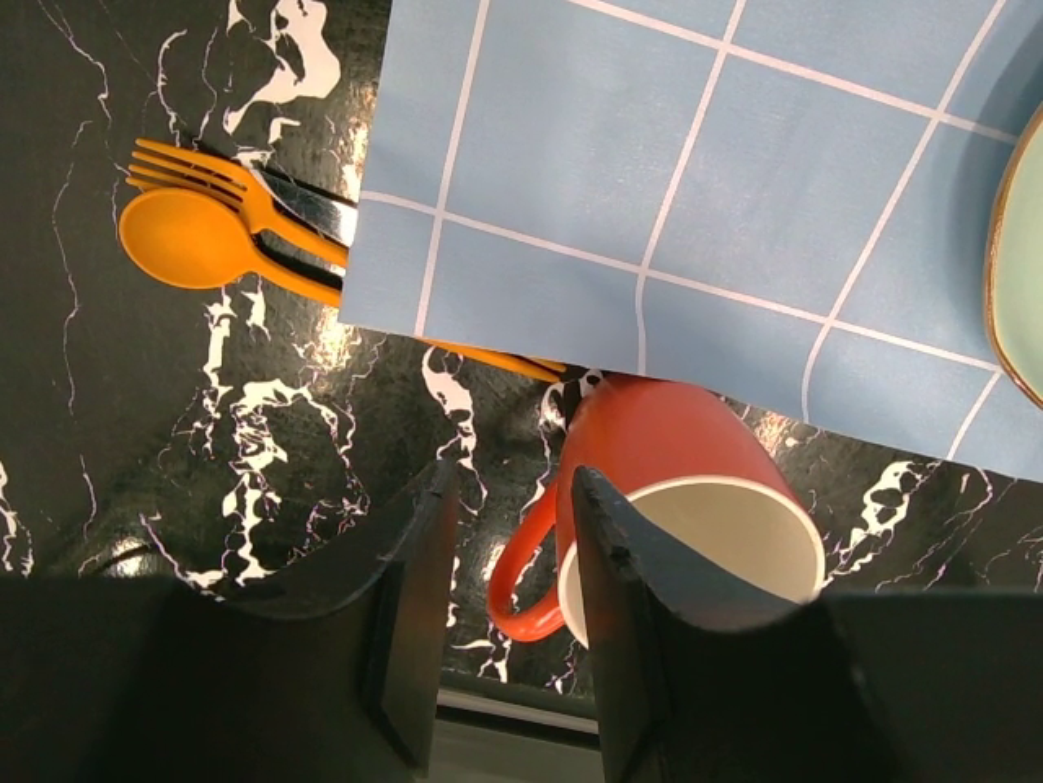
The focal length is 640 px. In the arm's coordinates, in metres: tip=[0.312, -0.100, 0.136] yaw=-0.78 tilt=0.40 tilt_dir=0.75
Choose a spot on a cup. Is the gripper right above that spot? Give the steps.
Cup: pixel (678, 455)
Where the gripper would land: (515, 341)
Gap right in the picture ≈ 0.048 m
Gap up in the picture ≈ -0.016 m
Picture right, in the arm's axes = (cos(yaw), sin(yaw)) = (cos(-0.78), sin(-0.78)) = (0.711, -0.703)
Picture up, in the arm's axes = (-sin(yaw), cos(yaw)) = (0.703, 0.711)
Move = gap right × picture right + gap up × picture up = 0.048 × (0.711, -0.703) + (-0.016) × (0.703, 0.711) = (0.023, -0.045) m
Target = tip + move = (0.312, -0.100) + (0.023, -0.045) = (0.335, -0.145) m
Distance to move = √(0.023² + (-0.045)²) = 0.051 m
Lined up (within 0.02 m)? 0.051 ≥ 0.02, so no
